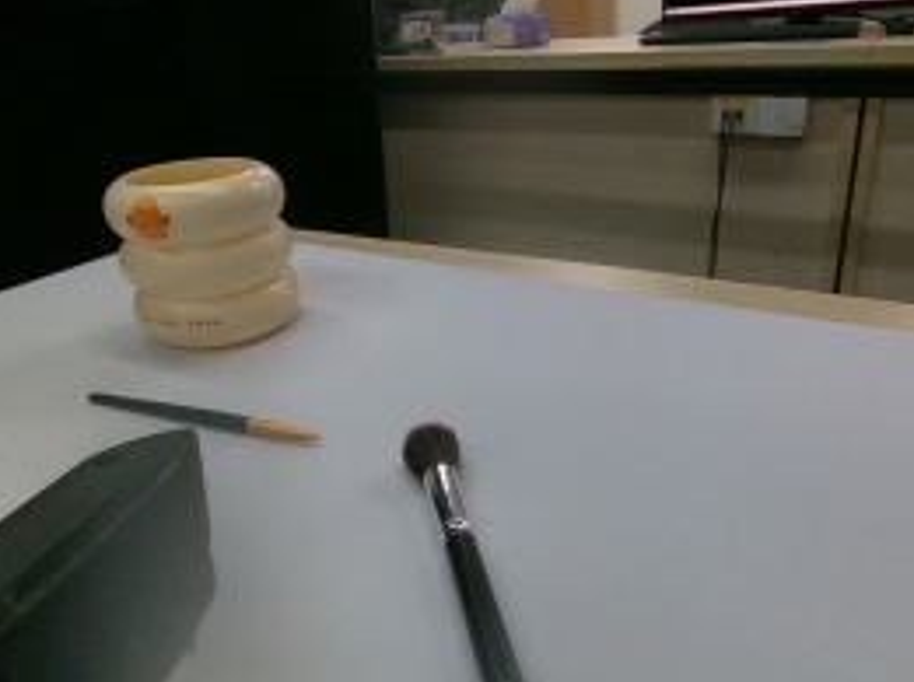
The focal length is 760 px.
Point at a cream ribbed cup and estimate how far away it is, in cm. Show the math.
Location: (197, 250)
Opposite edges: (122, 266), (292, 240)
Span in pixels = √((292 - 122)² + (266 - 240)²) = 172 px
Actual span ≈ 9.8 cm
Depth = focal length × actual span / span in pixels = 760 × 9.8 / 172 = 43.3 cm
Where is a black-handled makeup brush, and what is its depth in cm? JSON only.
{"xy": [464, 564], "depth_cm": 25.9}
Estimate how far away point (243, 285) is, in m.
0.45
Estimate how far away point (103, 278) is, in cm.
61.1
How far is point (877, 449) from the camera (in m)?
0.32
